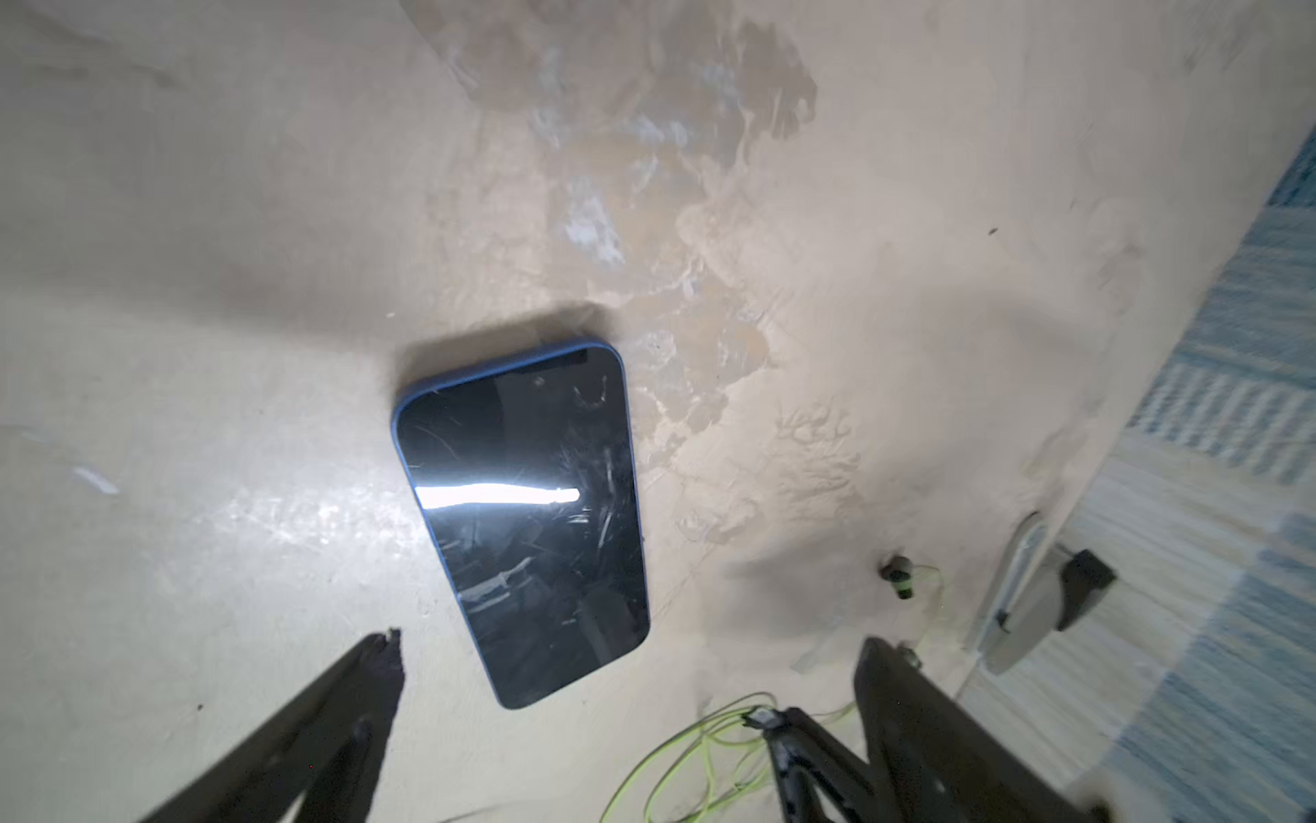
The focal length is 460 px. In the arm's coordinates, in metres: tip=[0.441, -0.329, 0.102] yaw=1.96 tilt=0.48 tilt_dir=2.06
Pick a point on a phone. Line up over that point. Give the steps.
Phone: at (509, 433)
Going straight down, the gripper lands at: (541, 485)
Error right in the picture ~ -0.008 m
Error up in the picture ~ 0.020 m
Picture right, in the arm's axes = (cos(yaw), sin(yaw)) = (cos(1.96), sin(1.96)) = (-0.379, 0.925)
Picture up, in the arm's axes = (-sin(yaw), cos(yaw)) = (-0.925, -0.379)
Move = error right * picture right + error up * picture up = -0.008 * (-0.379, 0.925) + 0.020 * (-0.925, -0.379) = (-0.015, -0.015) m
Target = tip + move = (0.441, -0.329) + (-0.015, -0.015) = (0.426, -0.344) m
Length of the move = sqrt((-0.015)**2 + (-0.015)**2) = 0.021 m
Already lined up (within 0.02 m)? 0.021 >= 0.02, so no
